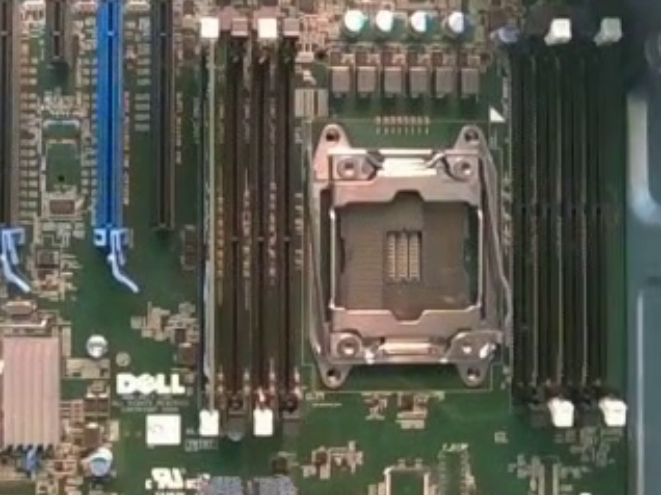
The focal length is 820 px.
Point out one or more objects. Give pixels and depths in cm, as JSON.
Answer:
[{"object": "CPU socket", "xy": [404, 252], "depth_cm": 33.3}]

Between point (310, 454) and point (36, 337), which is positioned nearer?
point (36, 337)

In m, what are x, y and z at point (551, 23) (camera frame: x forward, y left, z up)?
(0.324, -0.084, 0.086)

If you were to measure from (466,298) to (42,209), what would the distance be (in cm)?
17.2

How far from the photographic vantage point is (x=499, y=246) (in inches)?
13.34

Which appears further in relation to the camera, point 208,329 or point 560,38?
point 560,38

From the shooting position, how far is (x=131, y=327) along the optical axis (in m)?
0.318

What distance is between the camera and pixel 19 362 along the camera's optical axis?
305mm

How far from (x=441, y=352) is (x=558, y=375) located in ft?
0.157

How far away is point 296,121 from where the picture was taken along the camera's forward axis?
32.6 centimetres

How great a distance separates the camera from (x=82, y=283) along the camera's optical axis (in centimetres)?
31.4

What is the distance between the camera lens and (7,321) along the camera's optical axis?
30.9 centimetres

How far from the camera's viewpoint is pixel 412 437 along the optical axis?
340 millimetres

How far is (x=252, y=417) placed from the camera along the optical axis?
0.323m

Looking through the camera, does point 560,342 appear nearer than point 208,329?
No

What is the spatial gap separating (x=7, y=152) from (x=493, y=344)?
205 mm

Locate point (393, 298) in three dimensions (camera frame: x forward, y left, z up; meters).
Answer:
(0.333, -0.024, -0.020)

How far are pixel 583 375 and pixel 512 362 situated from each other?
0.028 metres
